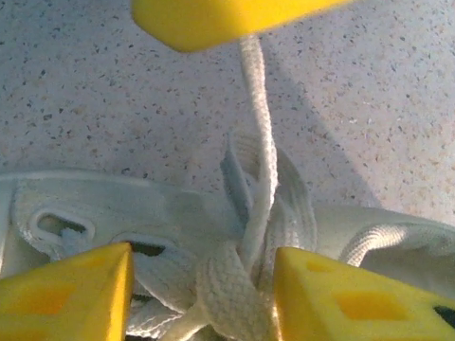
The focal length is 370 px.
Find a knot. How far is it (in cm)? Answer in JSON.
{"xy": [232, 306], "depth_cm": 8.5}
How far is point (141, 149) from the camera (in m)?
0.20
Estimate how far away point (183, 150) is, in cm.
20.3
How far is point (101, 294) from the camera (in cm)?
6.9
